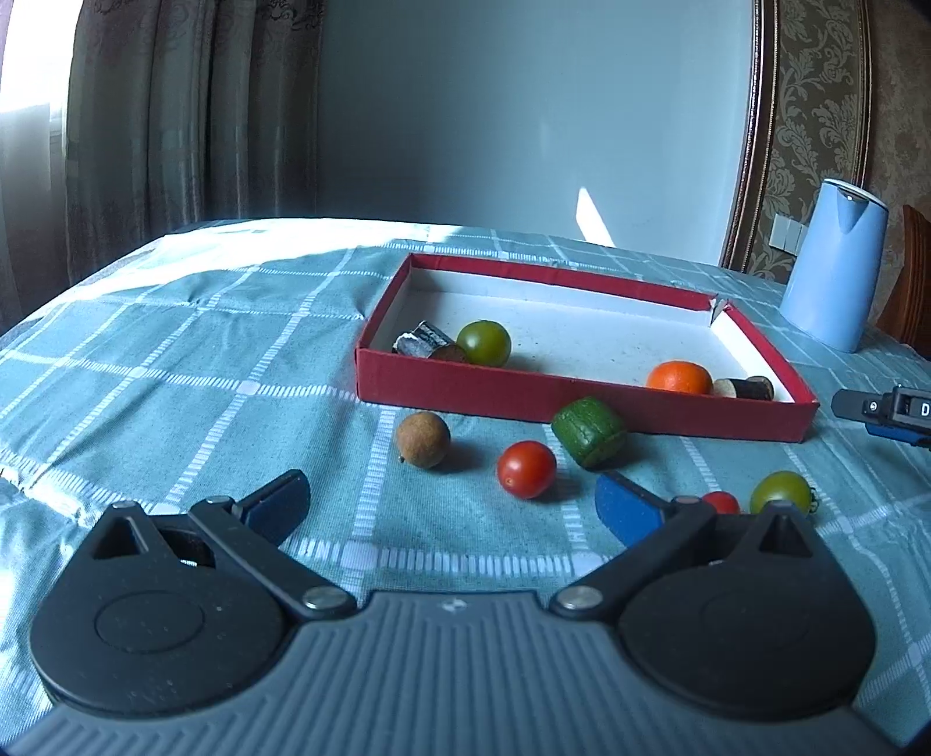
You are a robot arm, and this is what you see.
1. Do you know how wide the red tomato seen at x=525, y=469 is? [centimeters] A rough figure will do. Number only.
3
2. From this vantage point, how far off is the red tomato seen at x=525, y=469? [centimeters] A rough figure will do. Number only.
18
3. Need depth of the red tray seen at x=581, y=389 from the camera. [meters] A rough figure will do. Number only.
0.22
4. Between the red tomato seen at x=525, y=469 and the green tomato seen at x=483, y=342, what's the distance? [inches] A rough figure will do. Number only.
4
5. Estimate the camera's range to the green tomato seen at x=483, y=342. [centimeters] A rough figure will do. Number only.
26
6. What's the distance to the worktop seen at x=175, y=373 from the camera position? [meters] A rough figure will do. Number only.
0.24
